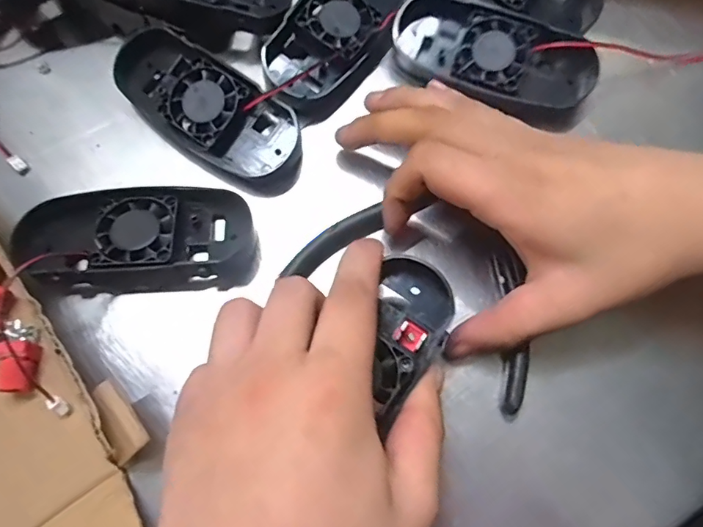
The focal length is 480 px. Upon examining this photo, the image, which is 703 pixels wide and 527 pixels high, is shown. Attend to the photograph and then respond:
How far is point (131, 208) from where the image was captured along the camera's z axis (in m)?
0.247

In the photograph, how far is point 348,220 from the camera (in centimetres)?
24.5

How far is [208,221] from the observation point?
252 mm

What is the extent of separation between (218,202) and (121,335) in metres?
0.083

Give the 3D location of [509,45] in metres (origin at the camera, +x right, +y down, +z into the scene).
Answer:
(0.090, -0.124, 0.273)

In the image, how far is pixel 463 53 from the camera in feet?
0.900

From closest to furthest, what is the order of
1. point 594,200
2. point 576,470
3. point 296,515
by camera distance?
point 296,515, point 594,200, point 576,470

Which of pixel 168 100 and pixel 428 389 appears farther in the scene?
pixel 168 100

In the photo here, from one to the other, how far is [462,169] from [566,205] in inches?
1.79

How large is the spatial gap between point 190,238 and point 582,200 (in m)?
0.185

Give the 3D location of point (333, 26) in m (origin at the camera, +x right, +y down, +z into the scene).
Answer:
(-0.010, -0.137, 0.278)

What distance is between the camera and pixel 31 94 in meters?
0.302

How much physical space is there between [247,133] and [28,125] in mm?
149

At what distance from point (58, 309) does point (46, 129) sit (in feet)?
0.454

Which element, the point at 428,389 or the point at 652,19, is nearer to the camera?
the point at 428,389

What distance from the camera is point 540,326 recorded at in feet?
0.689

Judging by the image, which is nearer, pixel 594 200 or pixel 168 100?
pixel 594 200

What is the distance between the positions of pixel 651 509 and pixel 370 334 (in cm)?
29.3

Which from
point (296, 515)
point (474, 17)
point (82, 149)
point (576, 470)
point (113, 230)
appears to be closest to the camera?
point (296, 515)

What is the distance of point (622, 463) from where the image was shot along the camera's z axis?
34.8cm

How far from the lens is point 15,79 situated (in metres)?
0.295

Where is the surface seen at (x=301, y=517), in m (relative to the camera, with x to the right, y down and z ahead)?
(-0.015, 0.075, 0.141)

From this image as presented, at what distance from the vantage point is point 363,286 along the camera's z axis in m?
0.193
